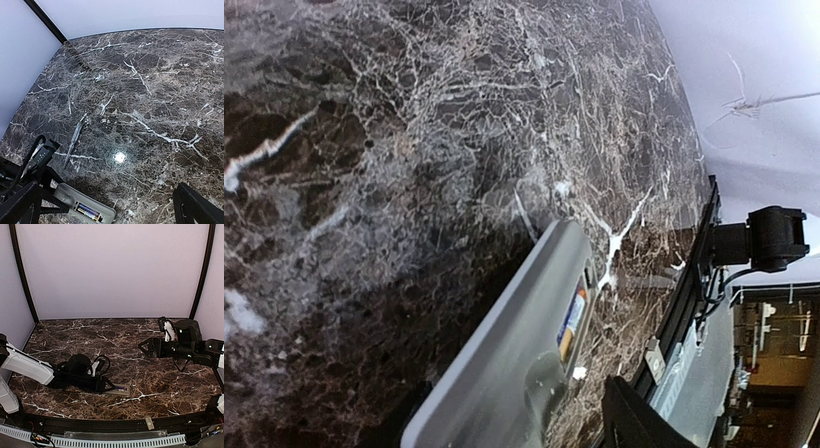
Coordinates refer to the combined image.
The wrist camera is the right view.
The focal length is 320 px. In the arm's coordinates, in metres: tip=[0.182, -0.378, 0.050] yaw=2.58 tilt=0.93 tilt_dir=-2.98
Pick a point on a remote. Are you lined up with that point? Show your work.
Remote: at (503, 364)
Spot straight below the gripper: (454, 369)
Error right in the image ≈ -0.015 m, after correcting for the viewing angle (in raw pixels, the point is right of the landing spot)
Error up in the image ≈ 0.016 m
Image right, in the arm's axes = (cos(yaw), sin(yaw)) = (cos(2.58), sin(2.58)) = (-0.846, 0.533)
Image up, in the arm's axes = (-sin(yaw), cos(yaw)) = (-0.533, -0.846)
Move = error right × image right + error up × image up = -0.015 × (-0.846, 0.533) + 0.016 × (-0.533, -0.846) = (0.004, -0.022) m
Goal = tip + move = (0.182, -0.378) + (0.004, -0.022) = (0.186, -0.400) m
Distance to move = √(0.004² + (-0.022)²) = 0.022 m
Lined up (within 0.02 m)? 0.022 ≥ 0.02, so no
